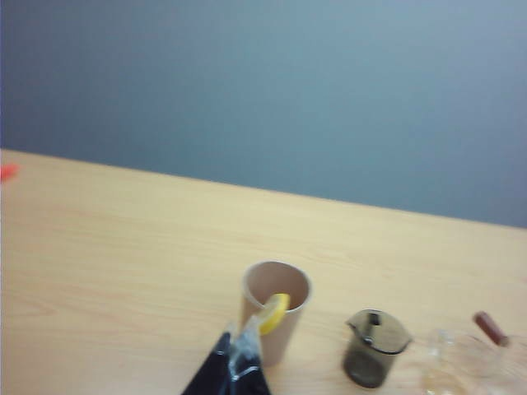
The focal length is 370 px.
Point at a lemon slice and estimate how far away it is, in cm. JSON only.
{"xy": [277, 304], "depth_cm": 34.0}
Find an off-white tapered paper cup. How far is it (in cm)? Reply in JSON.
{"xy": [268, 277], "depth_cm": 41.8}
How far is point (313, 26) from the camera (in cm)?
89.7
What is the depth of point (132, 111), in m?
1.029
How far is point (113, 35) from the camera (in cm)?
93.3
